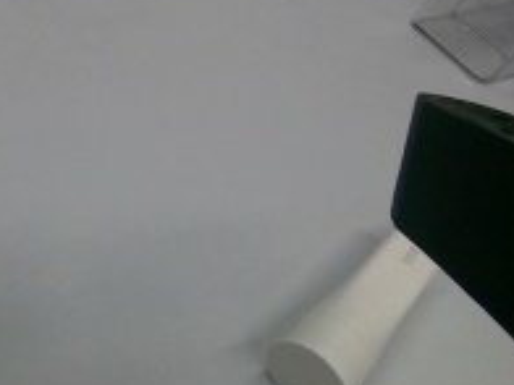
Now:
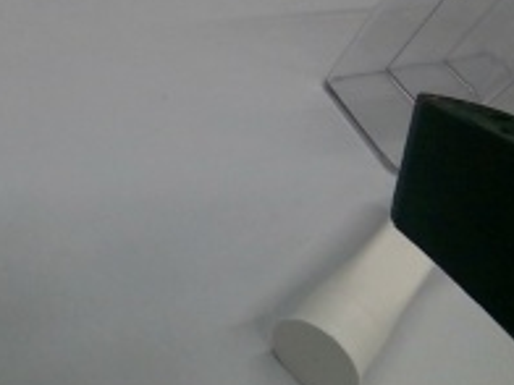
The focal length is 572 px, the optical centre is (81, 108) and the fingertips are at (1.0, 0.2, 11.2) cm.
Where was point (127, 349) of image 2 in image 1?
[125, 369]
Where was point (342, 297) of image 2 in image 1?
[334, 321]
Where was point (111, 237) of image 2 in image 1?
[111, 258]
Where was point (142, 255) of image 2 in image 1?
[141, 277]
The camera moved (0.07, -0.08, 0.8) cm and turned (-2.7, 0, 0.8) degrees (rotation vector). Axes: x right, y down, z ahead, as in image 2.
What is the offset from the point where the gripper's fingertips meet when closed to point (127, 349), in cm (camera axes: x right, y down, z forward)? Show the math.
Match in image 1: (125, 369)
Lens distortion: small
Corrected for the turn = (125, 369) rotated by (2.7, 0, -0.8) degrees = (128, 336)
Shift in y = 336 - 349 = -13 px
Pixels from centre = 336 - 108 = 228 px
Depth = (focal length * move down - pixels from centre * move ahead) / shift = (572 * (-0.08) - 228 * 0.8) / (-13) = (-45.76 - 182.4) / (-13) = -228.16 / (-13) = 17.6 cm
Right of the camera = (x - centre x) * depth / focal length = (127 - 81) * 17.6 / 572 = 1.4 cm
Down from the camera = (y - centre y) * depth / focal length = (349 - 108) * 17.6 / 572 = 7.4 cm
Offset = (right, down, depth) - fingertips = (1.4, 7.4, 17.6) - (1.0, 0.2, 11.2) = (0.4, 7.2, 6.4) cm
Would closing now pinch that exact spot? no
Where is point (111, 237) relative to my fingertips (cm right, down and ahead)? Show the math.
Match in image 1: (111, 258)
Lens distortion: small
Corrected for the turn = (111, 258) rotated by (2.7, 0, -0.8) degrees = (113, 229)
Shift in y = 229 - 237 = -8 px, too small to triangulate
Depth: about 19.9 cm
Right of the camera = (x - centre x) * depth / focal length = (111 - 81) * 19.9 / 572 = 1.0 cm
Down from the camera = (y - centre y) * depth / focal length = (237 - 108) * 19.9 / 572 = 4.5 cm
Offset = (right, down, depth) - fingertips = (1.0, 4.5, 19.9) - (1.0, 0.2, 11.2) = (0.0, 4.3, 8.7) cm
Would closing now pinch that exact spot? no
